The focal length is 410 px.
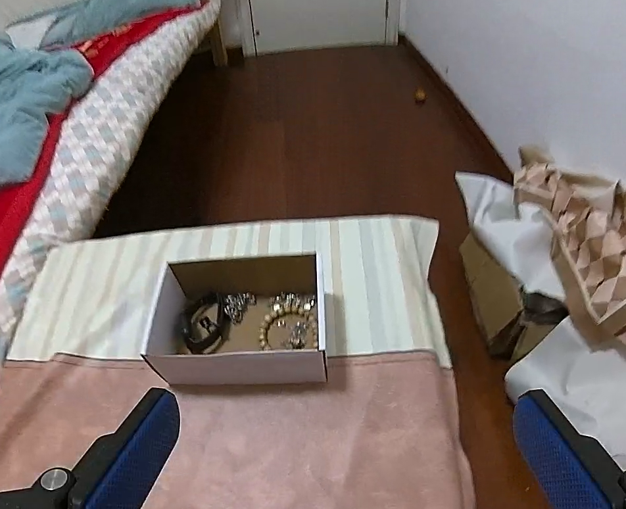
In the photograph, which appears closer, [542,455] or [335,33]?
[542,455]

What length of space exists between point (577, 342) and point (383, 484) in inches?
21.86

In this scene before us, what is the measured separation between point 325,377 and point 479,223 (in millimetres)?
631

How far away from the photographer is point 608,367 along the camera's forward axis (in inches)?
24.01

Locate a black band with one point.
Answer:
(202, 323)

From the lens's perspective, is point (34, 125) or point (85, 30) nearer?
point (34, 125)

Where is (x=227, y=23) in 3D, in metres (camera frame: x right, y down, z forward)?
(-0.522, -1.363, 2.081)

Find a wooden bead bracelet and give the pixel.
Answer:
(286,329)

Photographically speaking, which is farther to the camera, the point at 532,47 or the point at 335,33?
the point at 335,33

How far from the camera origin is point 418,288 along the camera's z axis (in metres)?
0.491

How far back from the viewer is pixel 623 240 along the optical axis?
2.074 feet

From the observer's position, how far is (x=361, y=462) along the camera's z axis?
351 millimetres

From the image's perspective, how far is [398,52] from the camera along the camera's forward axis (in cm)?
214.7

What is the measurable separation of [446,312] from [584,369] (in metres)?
0.396

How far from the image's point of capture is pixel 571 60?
762 mm

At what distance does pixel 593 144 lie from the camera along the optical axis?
0.757 metres

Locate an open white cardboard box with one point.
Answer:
[243,366]

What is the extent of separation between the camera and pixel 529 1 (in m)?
0.861

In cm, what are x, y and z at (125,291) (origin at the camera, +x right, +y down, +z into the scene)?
(-25.3, 4.7, 50.6)

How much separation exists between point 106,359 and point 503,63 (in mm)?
1335
